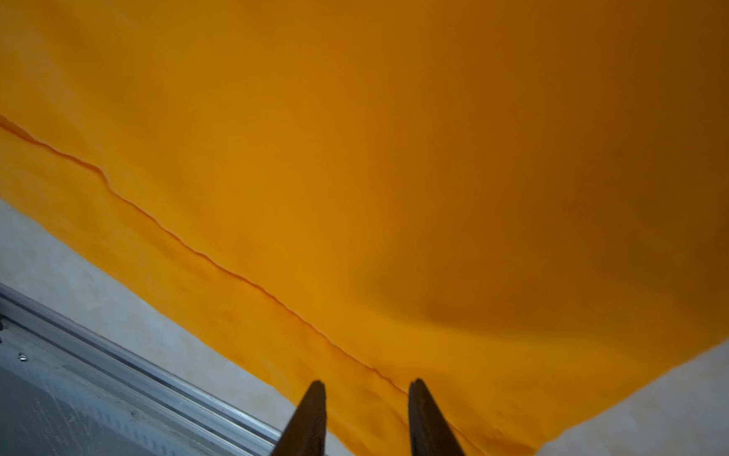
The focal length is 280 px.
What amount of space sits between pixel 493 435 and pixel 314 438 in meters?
0.118

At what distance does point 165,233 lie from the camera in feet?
0.489

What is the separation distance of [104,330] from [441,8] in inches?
11.87

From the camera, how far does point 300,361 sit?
0.499 ft

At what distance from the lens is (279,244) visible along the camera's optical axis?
131 millimetres

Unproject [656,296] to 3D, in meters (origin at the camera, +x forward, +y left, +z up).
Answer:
(0.102, -0.108, -0.024)

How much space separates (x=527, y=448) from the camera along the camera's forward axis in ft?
0.463

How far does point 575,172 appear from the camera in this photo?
0.094 metres

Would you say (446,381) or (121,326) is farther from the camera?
(121,326)

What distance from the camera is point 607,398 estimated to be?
12.2cm

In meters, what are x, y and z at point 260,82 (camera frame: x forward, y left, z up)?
(0.104, 0.038, 0.050)

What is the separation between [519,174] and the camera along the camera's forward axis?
9.8 centimetres

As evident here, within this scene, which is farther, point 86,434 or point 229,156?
point 86,434

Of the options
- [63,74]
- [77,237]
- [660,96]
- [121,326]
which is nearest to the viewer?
[660,96]

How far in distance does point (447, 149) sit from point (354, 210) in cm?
4.1

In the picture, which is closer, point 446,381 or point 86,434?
point 446,381

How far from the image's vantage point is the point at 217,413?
22.2 cm

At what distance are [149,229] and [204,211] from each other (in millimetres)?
41

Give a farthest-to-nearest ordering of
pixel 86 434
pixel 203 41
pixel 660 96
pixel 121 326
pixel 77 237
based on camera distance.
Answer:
pixel 86 434 > pixel 121 326 > pixel 77 237 > pixel 203 41 > pixel 660 96

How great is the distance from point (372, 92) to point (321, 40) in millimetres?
23

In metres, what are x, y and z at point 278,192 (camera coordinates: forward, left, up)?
(0.119, 0.037, 0.014)

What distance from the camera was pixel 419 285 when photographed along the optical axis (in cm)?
12.4

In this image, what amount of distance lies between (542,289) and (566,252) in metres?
0.017
